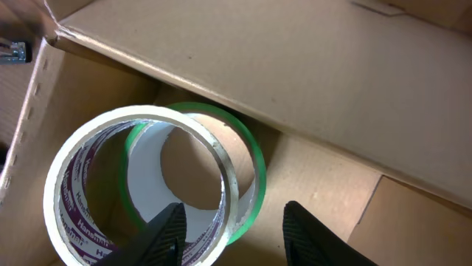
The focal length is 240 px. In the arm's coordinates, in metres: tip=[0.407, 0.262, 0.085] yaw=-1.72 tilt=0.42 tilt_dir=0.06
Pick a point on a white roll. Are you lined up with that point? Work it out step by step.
White roll: at (63, 184)
Where the gripper would land: (235, 213)
Gap right in the image ≈ -0.077 m
Gap up in the image ≈ 0.012 m
Image right, in the arm's axes = (cos(yaw), sin(yaw)) = (cos(-1.72), sin(-1.72)) = (-0.149, -0.989)
Image up, in the arm's axes = (-sin(yaw), cos(yaw)) = (0.989, -0.149)
Move = gap right × image right + gap up × image up = -0.077 × (-0.149, -0.989) + 0.012 × (0.989, -0.149) = (0.023, 0.074) m
Target = tip + move = (0.407, 0.262) + (0.023, 0.074) = (0.430, 0.336) m
Distance to move = √(0.023² + 0.074²) = 0.077 m
Lined up (within 0.02 m)? 0.077 ≥ 0.02, so no
